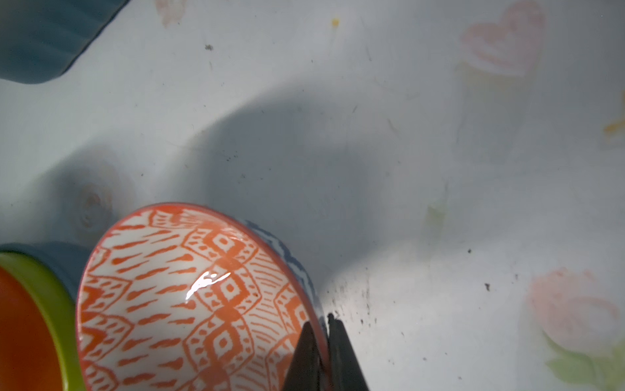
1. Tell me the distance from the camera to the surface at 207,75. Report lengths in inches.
5.8 in
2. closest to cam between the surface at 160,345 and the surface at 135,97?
the surface at 160,345
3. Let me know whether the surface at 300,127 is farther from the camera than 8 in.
no
